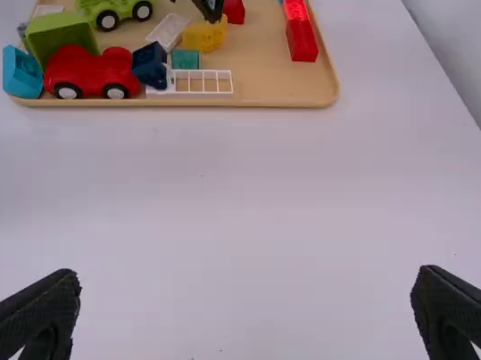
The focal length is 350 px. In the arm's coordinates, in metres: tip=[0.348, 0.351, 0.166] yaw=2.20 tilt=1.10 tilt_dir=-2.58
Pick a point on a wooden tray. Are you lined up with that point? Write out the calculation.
Wooden tray: at (268, 79)
Going straight down, the gripper lands: below the image
Gap right in the image ≈ 0.049 m
Gap up in the image ≈ 0.311 m
Image right, in the arm's axes = (cos(yaw), sin(yaw)) = (cos(2.20), sin(2.20)) = (-0.589, 0.808)
Image up, in the arm's axes = (-sin(yaw), cos(yaw)) = (-0.808, -0.589)
Move = gap right × image right + gap up × image up = 0.049 × (-0.589, 0.808) + 0.311 × (-0.808, -0.589) = (-0.280, -0.144) m
New position = tip + move = (0.348, 0.351) + (-0.280, -0.144) = (0.068, 0.207) m
Length of the move = √((-0.280)² + (-0.144)²) = 0.315 m
Lined up (within 0.02 m)? 0.315 ≥ 0.02, so no
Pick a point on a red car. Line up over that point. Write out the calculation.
Red car: at (78, 74)
Going straight down, the gripper lands: below the image
Gap right in the image ≈ -0.156 m
Gap up in the image ≈ 0.256 m
Image right, in the arm's axes = (cos(yaw), sin(yaw)) = (cos(2.20), sin(2.20)) = (-0.589, 0.808)
Image up, in the arm's axes = (-sin(yaw), cos(yaw)) = (-0.808, -0.589)
Move = gap right × image right + gap up × image up = -0.156 × (-0.589, 0.808) + 0.256 × (-0.808, -0.589) = (-0.115, -0.277) m
New position = tip + move = (0.348, 0.351) + (-0.115, -0.277) = (0.233, 0.074) m
Length of the move = √((-0.115)² + (-0.277)²) = 0.300 m
Already lined up (within 0.02 m)? 0.300 ≥ 0.02, so no
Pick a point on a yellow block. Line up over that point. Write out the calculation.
Yellow block: at (204, 36)
Going straight down, the gripper lands: below the image
Gap right in the image ≈ -0.032 m
Gap up in the image ≈ 0.351 m
Image right, in the arm's axes = (cos(yaw), sin(yaw)) = (cos(2.20), sin(2.20)) = (-0.589, 0.808)
Image up, in the arm's axes = (-sin(yaw), cos(yaw)) = (-0.808, -0.589)
Move = gap right × image right + gap up × image up = -0.032 × (-0.589, 0.808) + 0.351 × (-0.808, -0.589) = (-0.265, -0.233) m
New position = tip + move = (0.348, 0.351) + (-0.265, -0.233) = (0.083, 0.118) m
Length of the move = √((-0.265)² + (-0.233)²) = 0.353 m
Already lined up (within 0.02 m)? 0.353 ≥ 0.02, so no
